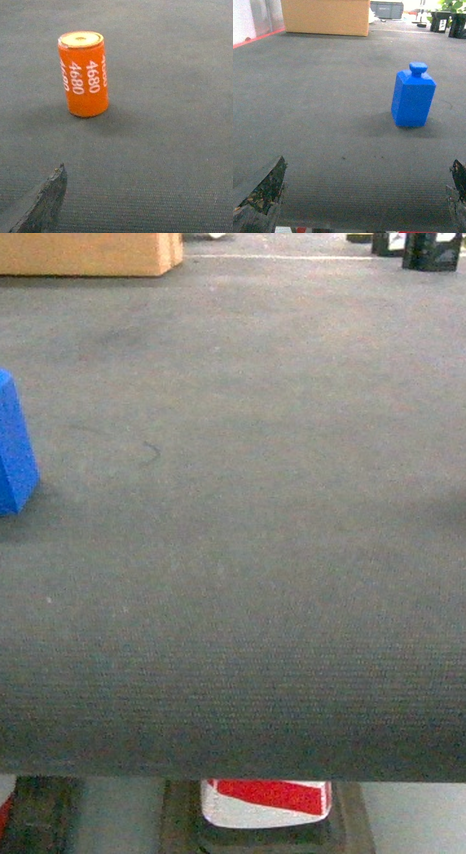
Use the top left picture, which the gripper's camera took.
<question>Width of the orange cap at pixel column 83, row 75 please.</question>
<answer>Close to 4.5 centimeters.</answer>
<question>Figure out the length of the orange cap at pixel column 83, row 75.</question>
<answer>That's around 9.1 centimeters.</answer>
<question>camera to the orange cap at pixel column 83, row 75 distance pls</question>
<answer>Roughly 29.3 centimeters from the viewpoint.</answer>
